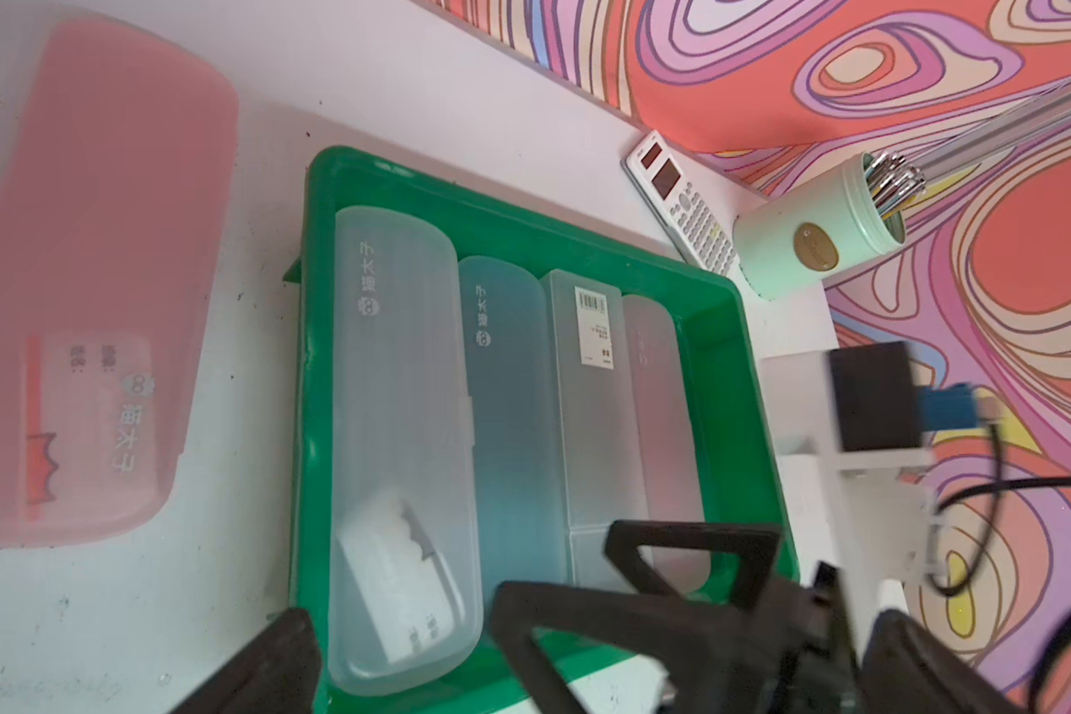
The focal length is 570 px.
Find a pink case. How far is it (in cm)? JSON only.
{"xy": [48, 440], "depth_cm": 20.6}
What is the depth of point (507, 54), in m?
0.513
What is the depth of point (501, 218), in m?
0.340
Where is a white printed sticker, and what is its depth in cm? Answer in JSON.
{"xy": [588, 300], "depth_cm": 41.9}
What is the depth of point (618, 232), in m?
0.517
